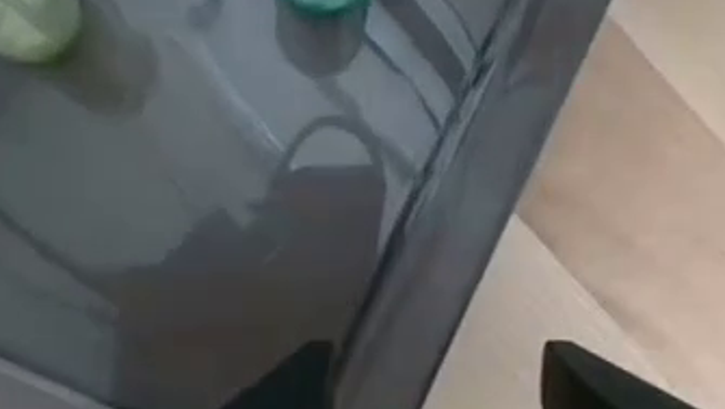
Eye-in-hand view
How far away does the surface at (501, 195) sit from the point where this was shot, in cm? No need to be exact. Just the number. 17
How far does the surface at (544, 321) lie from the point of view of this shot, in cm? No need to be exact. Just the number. 17
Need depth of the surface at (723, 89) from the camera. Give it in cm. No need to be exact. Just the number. 17
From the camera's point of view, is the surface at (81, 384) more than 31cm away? no
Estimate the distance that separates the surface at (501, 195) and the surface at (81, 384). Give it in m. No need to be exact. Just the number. 0.11
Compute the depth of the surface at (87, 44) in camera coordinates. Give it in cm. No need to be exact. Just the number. 16
